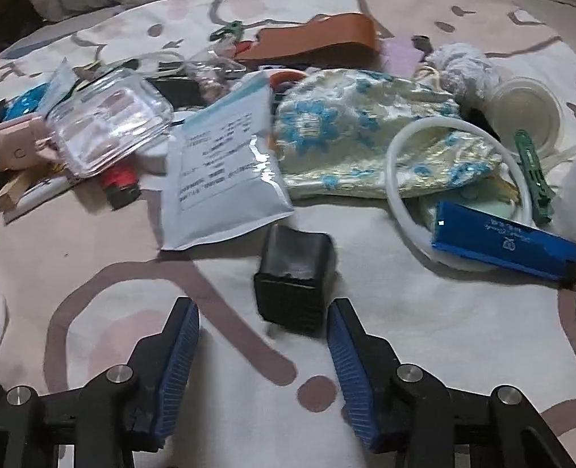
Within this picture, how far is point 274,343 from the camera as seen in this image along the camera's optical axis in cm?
12.3

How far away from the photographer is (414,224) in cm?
14.0

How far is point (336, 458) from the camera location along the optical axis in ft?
0.310

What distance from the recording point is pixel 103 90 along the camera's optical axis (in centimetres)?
20.4

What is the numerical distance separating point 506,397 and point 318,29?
0.238 m

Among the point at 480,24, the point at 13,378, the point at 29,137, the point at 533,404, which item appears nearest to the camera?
the point at 533,404

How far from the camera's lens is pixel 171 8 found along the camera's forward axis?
379 mm

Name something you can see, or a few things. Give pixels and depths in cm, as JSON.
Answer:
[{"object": "blue flat case", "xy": [505, 245], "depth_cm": 12.4}, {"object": "bedspread", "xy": [469, 343], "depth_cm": 11.5}, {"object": "black box", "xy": [296, 279], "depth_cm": 11.1}, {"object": "white printed pouch", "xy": [220, 174], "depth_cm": 15.5}]

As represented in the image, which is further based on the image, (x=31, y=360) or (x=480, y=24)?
(x=480, y=24)

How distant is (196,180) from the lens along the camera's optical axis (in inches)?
6.32

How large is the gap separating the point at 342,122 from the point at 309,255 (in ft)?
0.260

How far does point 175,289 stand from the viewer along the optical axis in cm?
14.0

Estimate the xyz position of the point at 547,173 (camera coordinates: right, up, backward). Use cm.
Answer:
(14.9, 3.2, -15.8)

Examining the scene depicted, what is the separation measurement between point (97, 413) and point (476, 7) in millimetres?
511

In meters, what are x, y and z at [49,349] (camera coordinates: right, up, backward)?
(-0.107, -0.054, -0.126)

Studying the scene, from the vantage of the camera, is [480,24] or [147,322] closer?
[147,322]

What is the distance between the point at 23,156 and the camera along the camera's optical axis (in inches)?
7.74

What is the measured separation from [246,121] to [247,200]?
1.78 inches
